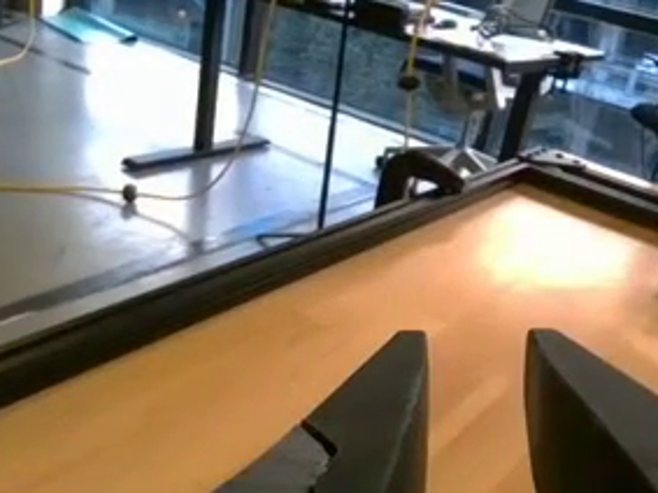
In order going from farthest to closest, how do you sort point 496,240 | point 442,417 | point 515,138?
point 515,138 > point 496,240 > point 442,417

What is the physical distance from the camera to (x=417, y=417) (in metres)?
0.083

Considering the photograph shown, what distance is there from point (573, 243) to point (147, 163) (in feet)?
8.448

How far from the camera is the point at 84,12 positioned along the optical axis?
4750 mm

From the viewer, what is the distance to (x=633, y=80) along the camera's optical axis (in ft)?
10.425

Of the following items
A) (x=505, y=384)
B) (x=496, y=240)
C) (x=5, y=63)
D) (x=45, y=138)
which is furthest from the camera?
(x=5, y=63)

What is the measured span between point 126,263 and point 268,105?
1.642 metres

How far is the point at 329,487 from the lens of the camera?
6.3 centimetres

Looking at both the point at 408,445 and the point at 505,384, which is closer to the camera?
the point at 408,445

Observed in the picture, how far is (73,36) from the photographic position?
479.5 centimetres

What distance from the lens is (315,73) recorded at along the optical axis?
3.839 meters

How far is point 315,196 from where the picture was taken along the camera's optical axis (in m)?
3.119

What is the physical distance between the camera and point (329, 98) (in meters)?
3.800

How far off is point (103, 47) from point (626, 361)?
15.178 feet

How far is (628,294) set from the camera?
0.582m

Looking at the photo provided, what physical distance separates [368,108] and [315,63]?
42.9 cm

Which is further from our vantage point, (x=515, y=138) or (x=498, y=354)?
(x=515, y=138)

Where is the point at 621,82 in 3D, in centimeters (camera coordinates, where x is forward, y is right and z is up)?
(320.8, 129.5, 72.3)

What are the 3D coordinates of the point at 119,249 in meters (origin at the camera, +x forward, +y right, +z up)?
(2.429, -0.652, -0.011)

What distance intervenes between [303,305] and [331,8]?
1977 mm

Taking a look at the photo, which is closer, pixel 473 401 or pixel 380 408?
pixel 380 408

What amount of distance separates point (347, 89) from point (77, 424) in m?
3.404

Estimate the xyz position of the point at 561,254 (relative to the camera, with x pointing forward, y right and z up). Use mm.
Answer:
(633, 200, -7)
